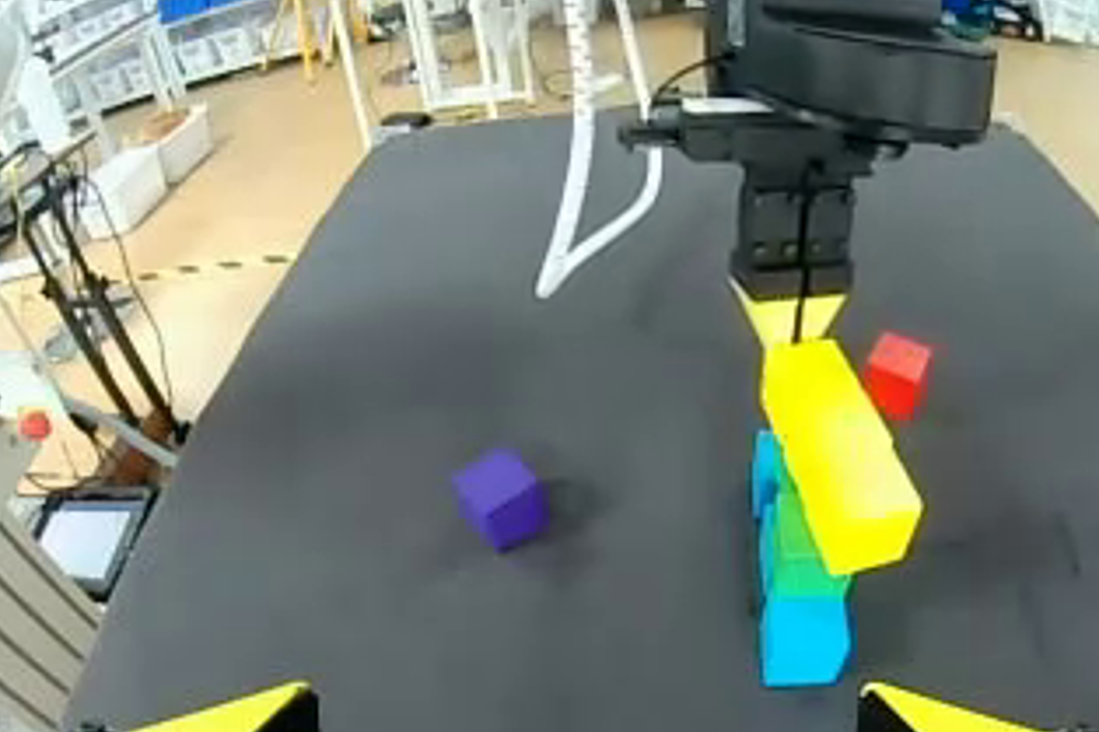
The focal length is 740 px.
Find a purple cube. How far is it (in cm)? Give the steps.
Position in the image: (502, 495)
Edge pixels: (483, 457), (525, 542)
Apparent size = sqrt((525 - 483)^2 + (542 - 457)^2) = 95 px
True size ≈ 4.4 cm
Distance = focal length * true size / apparent size = 740 * 4.4 / 95 = 34.3 cm
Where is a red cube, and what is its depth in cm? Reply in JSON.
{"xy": [897, 358], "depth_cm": 37.7}
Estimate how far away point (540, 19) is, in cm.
357.2
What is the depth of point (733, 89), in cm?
22.7
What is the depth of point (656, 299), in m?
0.473
